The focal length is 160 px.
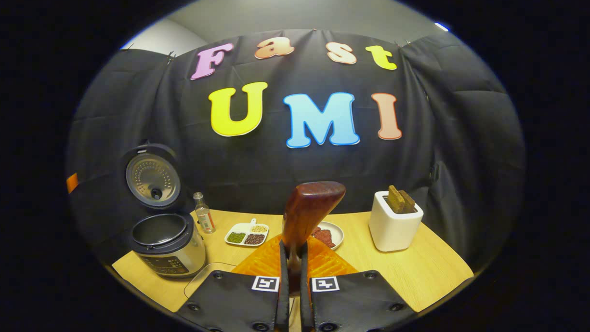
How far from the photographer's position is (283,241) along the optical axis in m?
0.102

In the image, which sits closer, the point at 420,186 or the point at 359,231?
the point at 359,231

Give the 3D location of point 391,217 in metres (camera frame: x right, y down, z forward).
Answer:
(0.263, 0.156, 0.343)

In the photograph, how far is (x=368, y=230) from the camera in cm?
50.2

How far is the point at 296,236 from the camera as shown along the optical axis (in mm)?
91

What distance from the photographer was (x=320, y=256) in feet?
0.299

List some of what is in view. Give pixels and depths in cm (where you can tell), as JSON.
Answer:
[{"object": "cooker", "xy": [166, 243]}, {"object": "white chopstick holder", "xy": [395, 226], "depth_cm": 33.0}, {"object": "small bottle", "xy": [203, 219], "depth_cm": 50.4}, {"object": "wooden spoon", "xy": [310, 209], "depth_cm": 7.9}]

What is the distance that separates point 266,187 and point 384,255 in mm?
634

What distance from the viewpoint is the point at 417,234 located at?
15.19 inches

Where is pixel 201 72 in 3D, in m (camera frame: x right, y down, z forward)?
(-0.611, -0.698, 0.692)

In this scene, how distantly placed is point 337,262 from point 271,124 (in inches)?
29.12

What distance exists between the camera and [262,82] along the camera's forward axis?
0.696 metres

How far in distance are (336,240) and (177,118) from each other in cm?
108.7

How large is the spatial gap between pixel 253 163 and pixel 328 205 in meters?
0.719

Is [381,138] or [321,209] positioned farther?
[381,138]

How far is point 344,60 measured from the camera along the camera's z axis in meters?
0.701

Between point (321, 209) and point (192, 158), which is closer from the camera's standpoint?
point (321, 209)

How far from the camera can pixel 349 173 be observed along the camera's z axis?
2.522 ft
